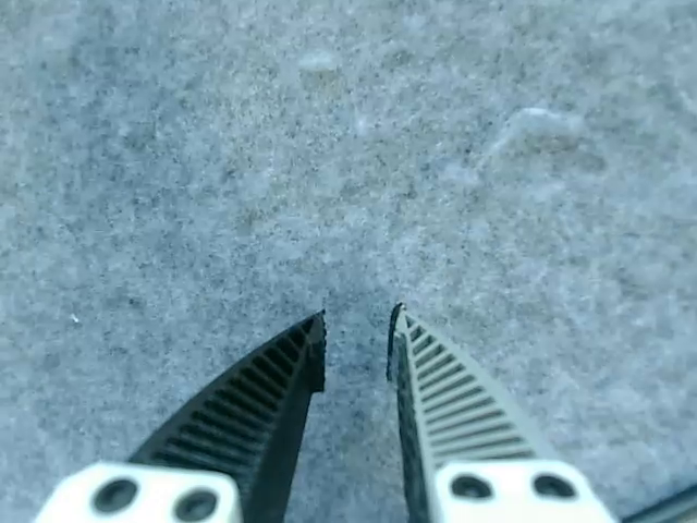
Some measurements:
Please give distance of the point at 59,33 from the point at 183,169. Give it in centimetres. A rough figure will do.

6 centimetres

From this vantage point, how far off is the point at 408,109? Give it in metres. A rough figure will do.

0.15 metres

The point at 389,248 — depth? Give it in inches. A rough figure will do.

6 inches

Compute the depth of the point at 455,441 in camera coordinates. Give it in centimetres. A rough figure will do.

9 centimetres

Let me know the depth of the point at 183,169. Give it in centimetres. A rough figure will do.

16 centimetres

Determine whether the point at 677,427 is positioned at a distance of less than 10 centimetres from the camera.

No

